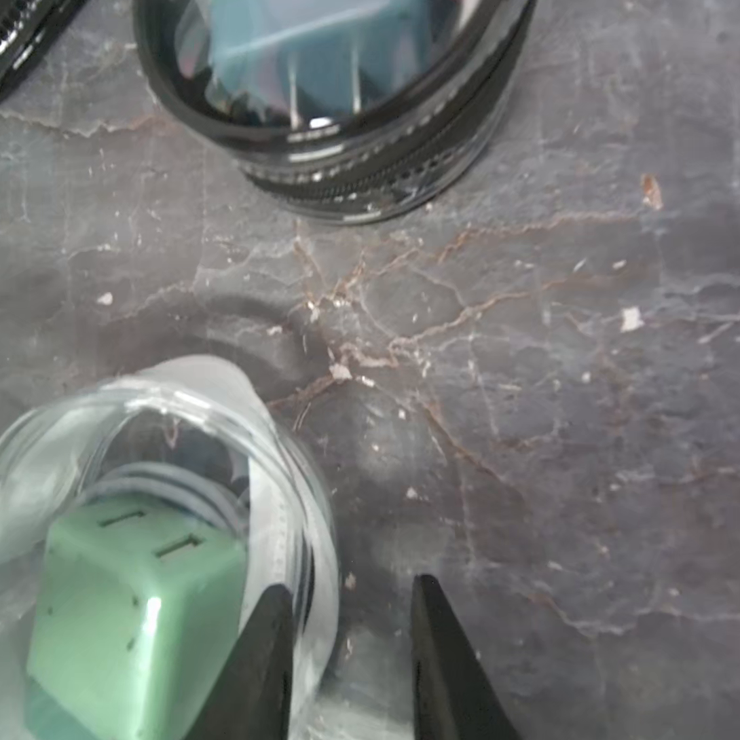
1. Do you know how far the fingertips are from the teal-green cube adapter at (129,619)?
about 4.3 cm
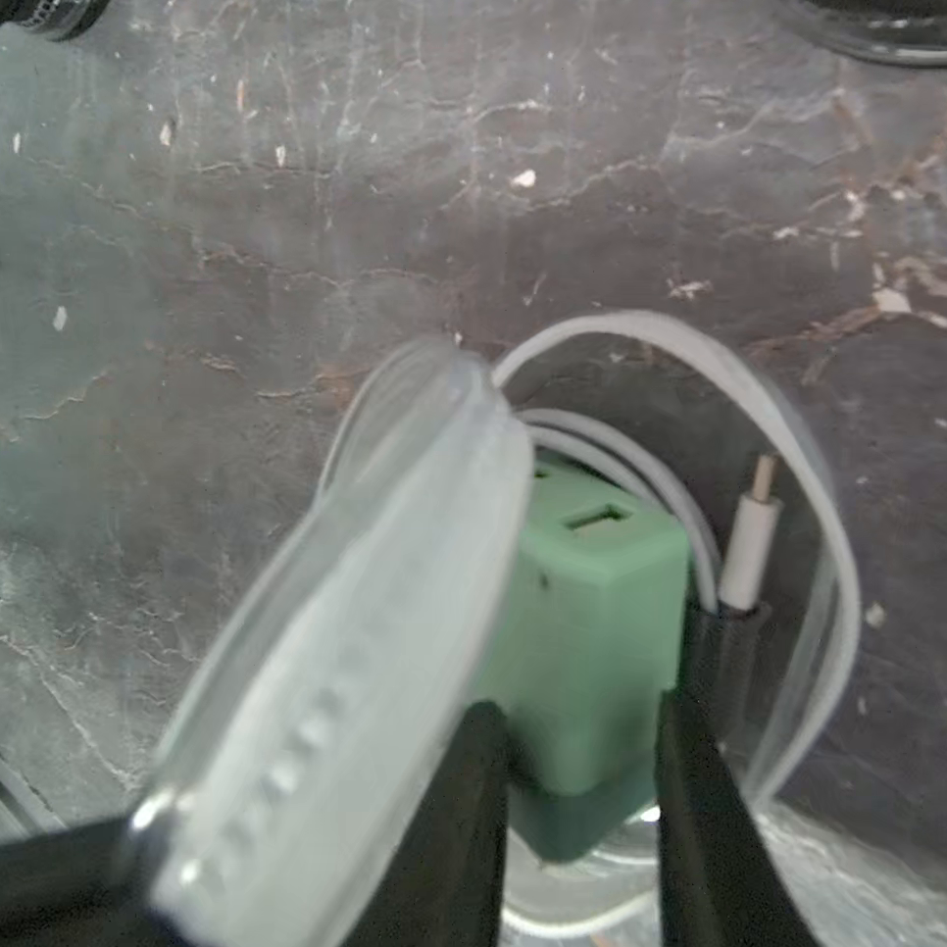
2. Do you know how far the fingertips are from the plug adapter at (590,614)?
about 2.3 cm
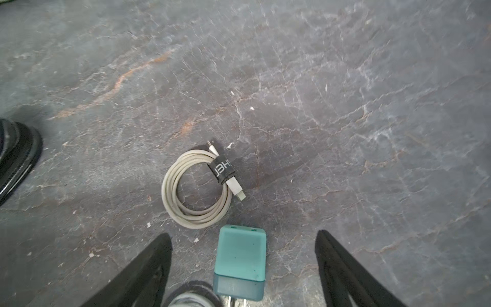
3. Do you know how far the fingertips are from the teal plug adapter at (240,261)?
about 5.7 cm
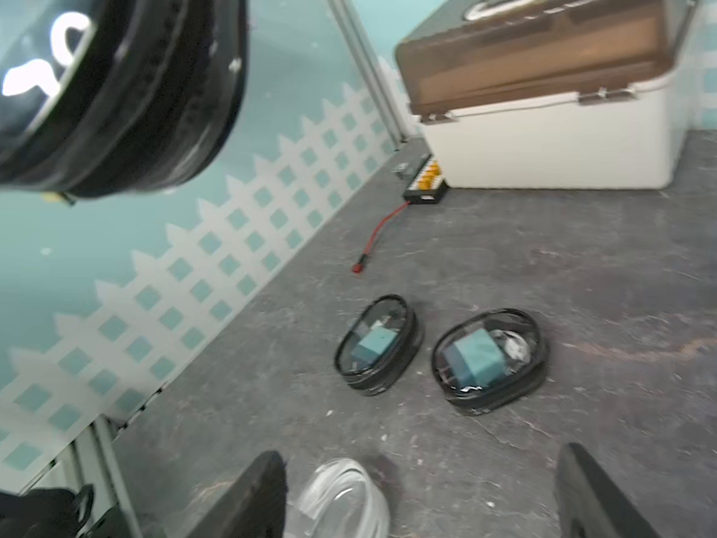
4. Do you know how far the fingertips are from the packed pouch at (377,342)?
about 35.1 cm
